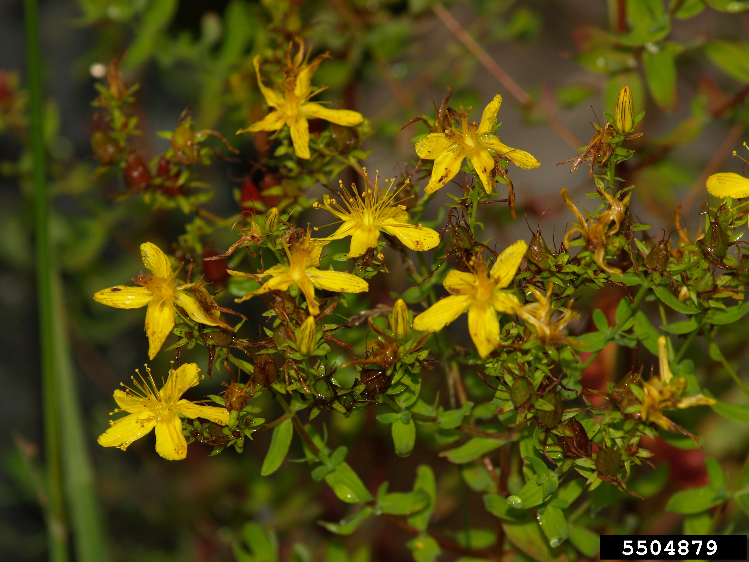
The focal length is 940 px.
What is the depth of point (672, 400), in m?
0.137
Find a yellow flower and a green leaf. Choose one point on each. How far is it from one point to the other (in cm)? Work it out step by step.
Yellow flower: pixel (305, 276), depth ≈ 14.1 cm
Green leaf: pixel (473, 449), depth ≈ 16.0 cm
Gap across the image ≈ 4.0 cm
Depth gap = 16.0 - 14.1 = 1.9 cm
Straight-line distance = √(gap across the image² + depth gap²) = √(4.0² + 1.9²) = 4.4 cm
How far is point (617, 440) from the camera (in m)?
0.141
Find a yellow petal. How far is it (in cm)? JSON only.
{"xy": [336, 281], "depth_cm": 14.2}
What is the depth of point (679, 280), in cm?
15.0
